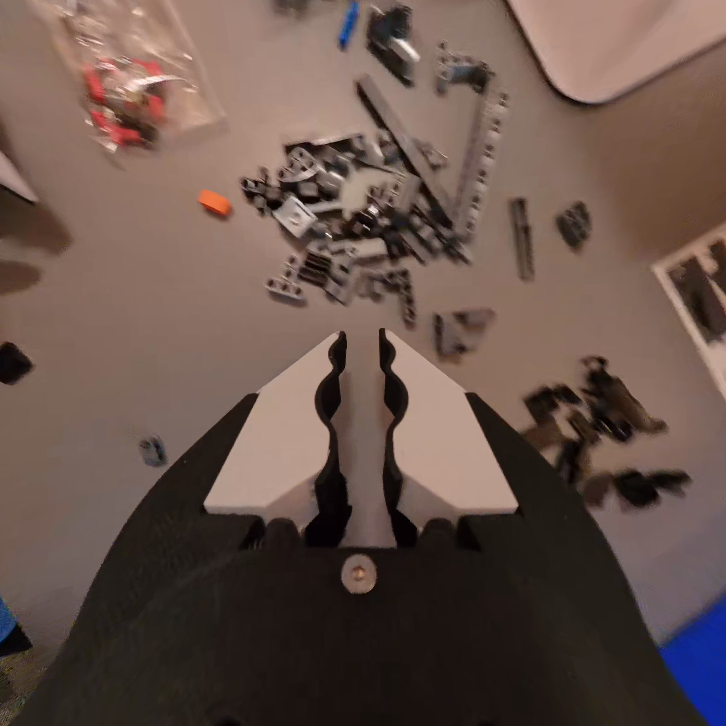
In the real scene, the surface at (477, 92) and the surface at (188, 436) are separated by twenty-seven centimetres, point to point.
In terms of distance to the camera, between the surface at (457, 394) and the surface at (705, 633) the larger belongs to the surface at (705, 633).
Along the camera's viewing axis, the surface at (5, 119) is seventeen centimetres out.
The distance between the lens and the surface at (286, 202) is eighteen centimetres.
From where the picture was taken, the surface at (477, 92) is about nineteen centimetres away.
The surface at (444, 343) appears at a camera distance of seventeen centimetres.
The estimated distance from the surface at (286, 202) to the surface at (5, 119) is sixteen centimetres.
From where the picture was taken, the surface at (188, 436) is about eighteen centimetres away.
